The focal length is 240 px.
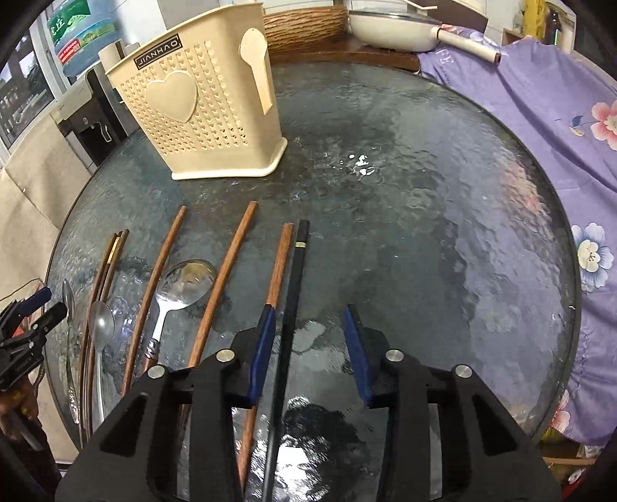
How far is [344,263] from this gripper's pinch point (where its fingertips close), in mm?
46

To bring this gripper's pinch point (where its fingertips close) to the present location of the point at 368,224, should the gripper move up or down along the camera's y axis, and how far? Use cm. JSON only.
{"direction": "up", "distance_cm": 5.5}

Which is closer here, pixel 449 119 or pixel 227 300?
pixel 227 300

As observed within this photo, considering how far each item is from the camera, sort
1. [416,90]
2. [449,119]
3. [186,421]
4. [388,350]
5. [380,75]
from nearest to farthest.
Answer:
[388,350] → [186,421] → [449,119] → [416,90] → [380,75]

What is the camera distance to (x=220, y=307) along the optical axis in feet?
0.498

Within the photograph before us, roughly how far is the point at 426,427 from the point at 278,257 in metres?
0.134

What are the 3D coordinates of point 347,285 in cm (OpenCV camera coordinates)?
(2.5, 2.3, 15.0)

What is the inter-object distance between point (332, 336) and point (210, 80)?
0.193 meters

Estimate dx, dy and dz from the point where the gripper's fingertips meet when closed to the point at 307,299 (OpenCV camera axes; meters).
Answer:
(-0.001, -0.005, 0.019)

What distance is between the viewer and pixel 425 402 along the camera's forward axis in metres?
0.053

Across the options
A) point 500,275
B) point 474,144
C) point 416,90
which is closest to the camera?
point 500,275

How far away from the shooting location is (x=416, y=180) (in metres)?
0.190

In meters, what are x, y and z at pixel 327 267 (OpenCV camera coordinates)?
(0.013, 0.012, 0.158)

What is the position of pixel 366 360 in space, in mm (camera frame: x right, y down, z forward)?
(21, 41, 78)

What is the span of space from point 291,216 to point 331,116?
167mm

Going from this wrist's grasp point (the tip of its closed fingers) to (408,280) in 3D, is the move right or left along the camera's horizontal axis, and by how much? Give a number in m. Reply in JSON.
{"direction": "right", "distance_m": 0.065}

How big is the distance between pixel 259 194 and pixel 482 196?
0.206 metres

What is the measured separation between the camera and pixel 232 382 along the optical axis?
0.225 feet

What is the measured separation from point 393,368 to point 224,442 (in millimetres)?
58

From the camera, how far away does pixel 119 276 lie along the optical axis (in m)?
0.179

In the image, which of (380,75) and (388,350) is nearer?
(388,350)

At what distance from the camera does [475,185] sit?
180 mm

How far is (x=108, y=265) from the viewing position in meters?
0.182

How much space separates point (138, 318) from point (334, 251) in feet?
0.530

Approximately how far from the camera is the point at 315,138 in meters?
0.238

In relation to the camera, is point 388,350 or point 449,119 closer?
point 388,350

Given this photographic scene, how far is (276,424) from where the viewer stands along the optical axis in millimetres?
108
